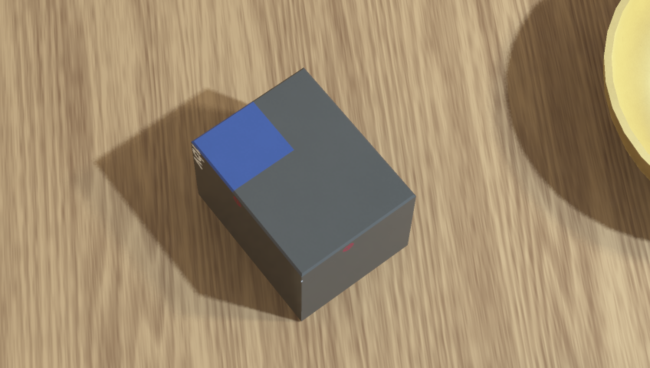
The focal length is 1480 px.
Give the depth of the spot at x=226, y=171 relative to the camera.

About 55.3 centimetres.

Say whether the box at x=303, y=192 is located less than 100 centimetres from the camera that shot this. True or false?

True.

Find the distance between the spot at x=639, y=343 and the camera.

About 57.8 centimetres.

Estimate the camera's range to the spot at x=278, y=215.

About 54.6 centimetres.

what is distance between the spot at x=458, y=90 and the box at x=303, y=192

About 10.8 centimetres.

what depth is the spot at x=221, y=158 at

About 55.5 centimetres.

